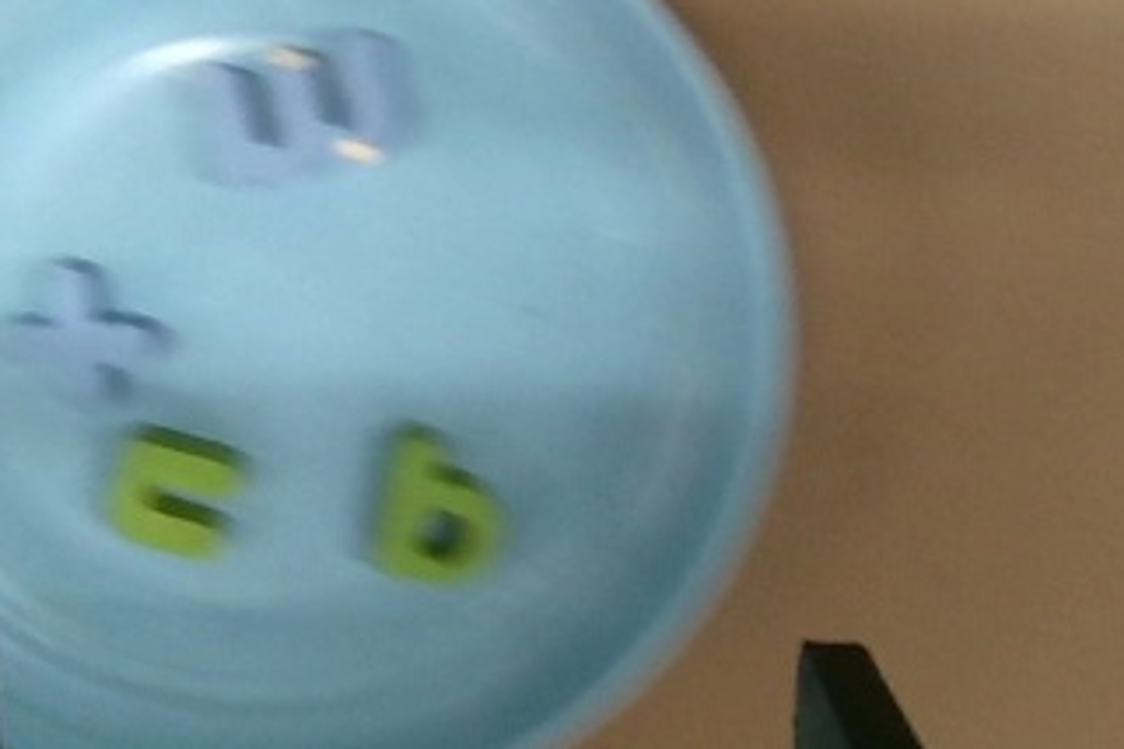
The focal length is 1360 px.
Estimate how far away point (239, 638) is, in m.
0.29
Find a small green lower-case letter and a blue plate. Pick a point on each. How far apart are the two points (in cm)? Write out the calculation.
Small green lower-case letter: pixel (442, 523), depth ≈ 28.6 cm
Blue plate: pixel (246, 302), depth ≈ 27.5 cm
Gap in the image plane ≈ 6.1 cm
Depth gap = 28.6 - 27.5 = 1.1 cm
Distance = √(gap in the image plane² + depth gap²) = √(6.1² + 1.1²) = 6.2 cm
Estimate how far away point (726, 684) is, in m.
0.31
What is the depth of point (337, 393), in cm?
28.1
